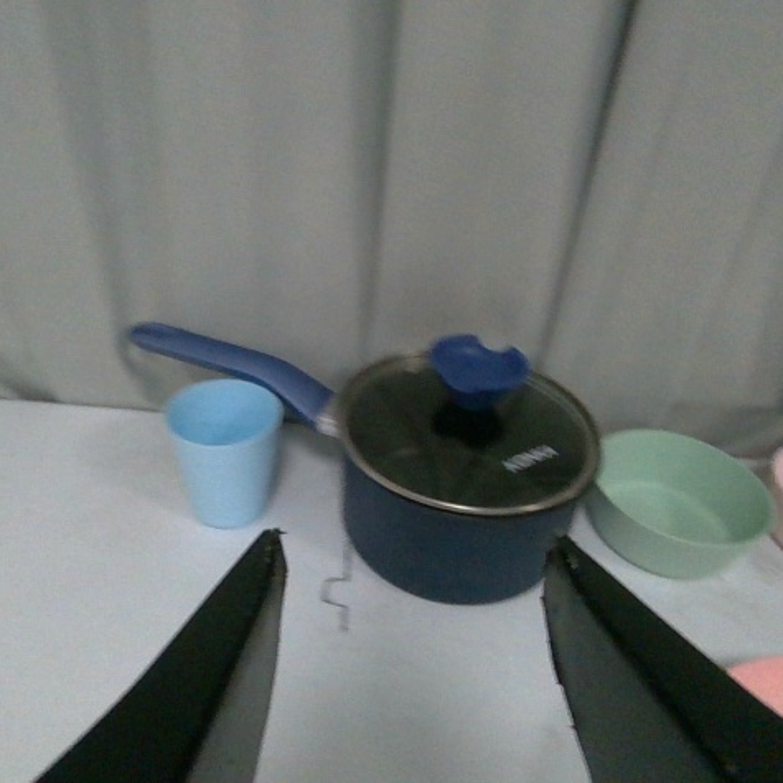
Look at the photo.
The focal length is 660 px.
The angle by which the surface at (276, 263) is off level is 85 degrees.
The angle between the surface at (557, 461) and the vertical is 75 degrees.
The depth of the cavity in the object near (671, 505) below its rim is 4.4 cm.
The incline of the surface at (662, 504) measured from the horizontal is 7 degrees.
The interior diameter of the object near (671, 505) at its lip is 11.7 cm.
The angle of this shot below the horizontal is 34 degrees.
